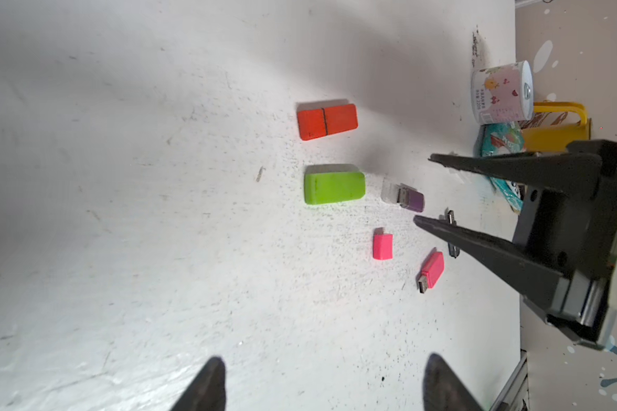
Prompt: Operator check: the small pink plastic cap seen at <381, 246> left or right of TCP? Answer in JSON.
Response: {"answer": "right"}

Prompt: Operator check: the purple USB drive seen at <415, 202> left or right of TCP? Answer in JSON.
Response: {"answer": "right"}

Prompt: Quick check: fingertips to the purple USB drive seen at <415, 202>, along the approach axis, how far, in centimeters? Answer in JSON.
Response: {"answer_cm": 21}

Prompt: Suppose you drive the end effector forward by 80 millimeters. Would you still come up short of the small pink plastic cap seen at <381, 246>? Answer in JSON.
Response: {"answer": true}

